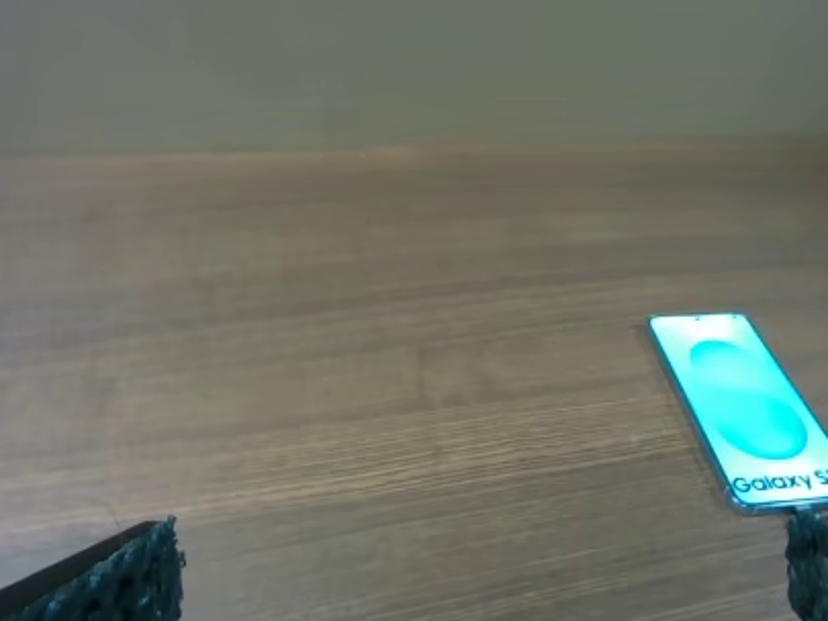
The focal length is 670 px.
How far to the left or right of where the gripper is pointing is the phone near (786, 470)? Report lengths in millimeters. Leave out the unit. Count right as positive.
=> 147
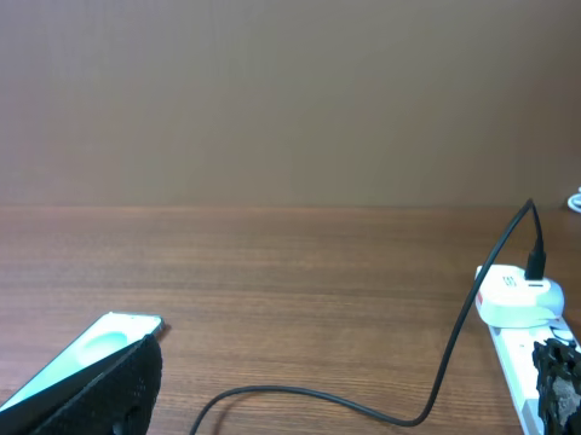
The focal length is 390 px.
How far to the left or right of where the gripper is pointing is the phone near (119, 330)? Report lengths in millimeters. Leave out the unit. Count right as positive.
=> -222
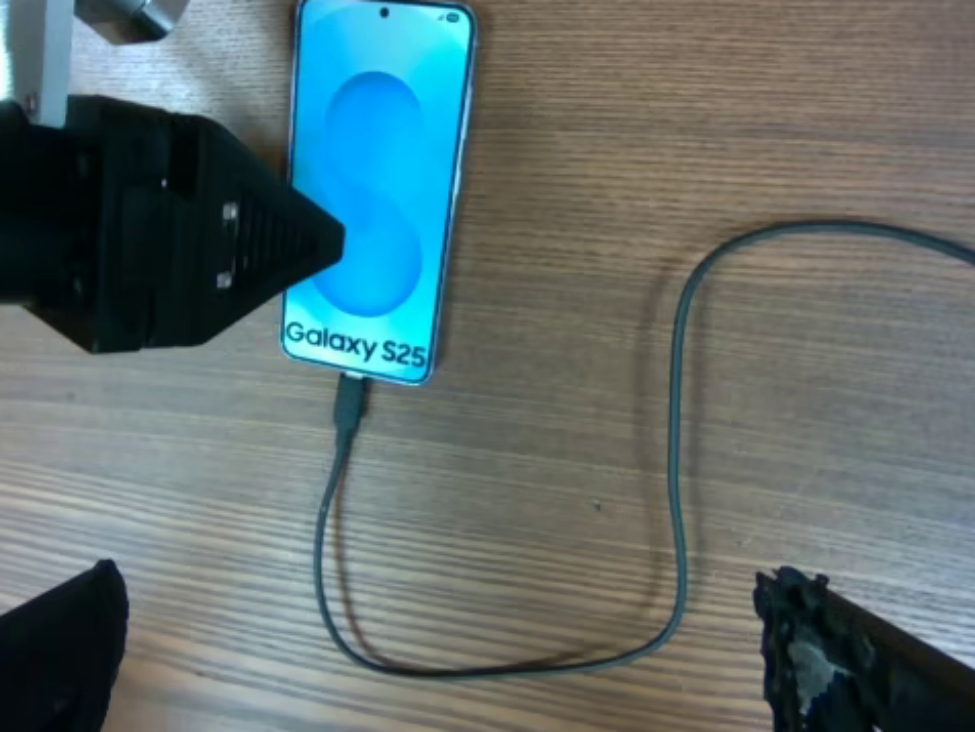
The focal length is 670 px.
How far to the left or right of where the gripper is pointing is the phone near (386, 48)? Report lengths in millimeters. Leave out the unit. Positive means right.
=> -24
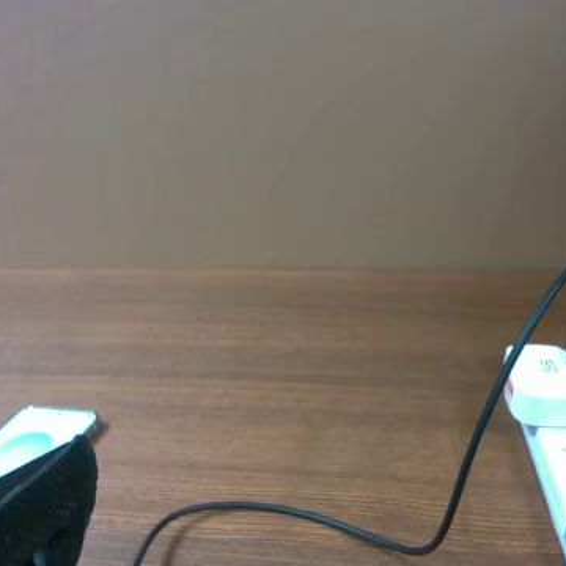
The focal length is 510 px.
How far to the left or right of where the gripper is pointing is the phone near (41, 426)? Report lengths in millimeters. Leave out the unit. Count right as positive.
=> -223
